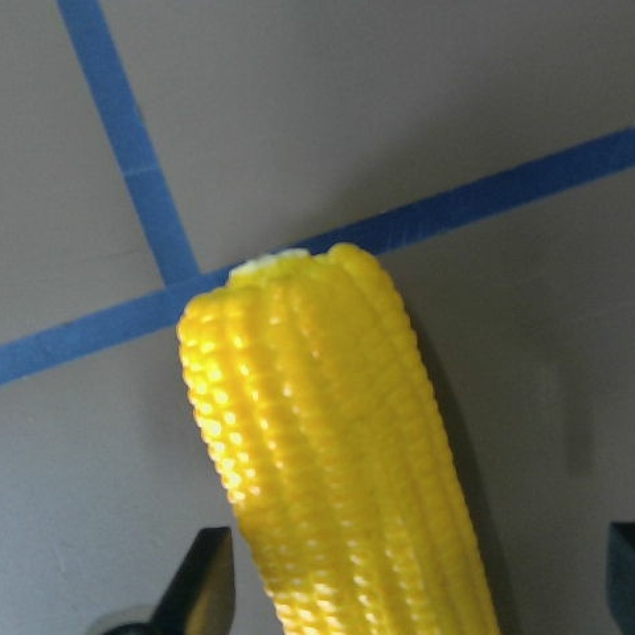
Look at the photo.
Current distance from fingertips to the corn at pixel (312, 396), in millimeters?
62 millimeters

